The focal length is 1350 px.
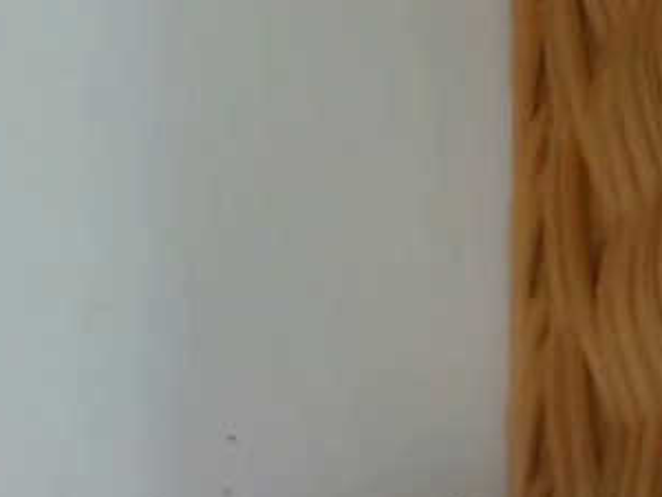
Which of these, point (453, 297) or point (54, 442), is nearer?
point (54, 442)

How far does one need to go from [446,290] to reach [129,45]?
0.056 meters

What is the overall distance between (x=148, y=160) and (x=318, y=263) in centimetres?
2.7

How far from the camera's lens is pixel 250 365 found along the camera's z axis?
0.573ft

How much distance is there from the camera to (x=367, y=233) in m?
0.189

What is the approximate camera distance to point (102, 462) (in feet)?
0.528

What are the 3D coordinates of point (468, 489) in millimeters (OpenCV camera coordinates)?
(19, 33, 184)

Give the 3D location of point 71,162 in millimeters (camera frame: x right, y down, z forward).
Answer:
(-33, -11, 170)

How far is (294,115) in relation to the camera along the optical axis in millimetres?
189

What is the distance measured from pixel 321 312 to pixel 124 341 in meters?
0.029

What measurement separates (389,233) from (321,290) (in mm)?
15

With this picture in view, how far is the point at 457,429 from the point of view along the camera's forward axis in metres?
0.186

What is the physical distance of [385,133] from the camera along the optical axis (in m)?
0.195

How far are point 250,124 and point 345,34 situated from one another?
0.023m

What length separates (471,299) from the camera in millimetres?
194

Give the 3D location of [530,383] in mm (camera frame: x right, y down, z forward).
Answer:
(25, 17, 172)

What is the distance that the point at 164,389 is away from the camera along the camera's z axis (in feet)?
0.551

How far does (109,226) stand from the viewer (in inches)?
6.70
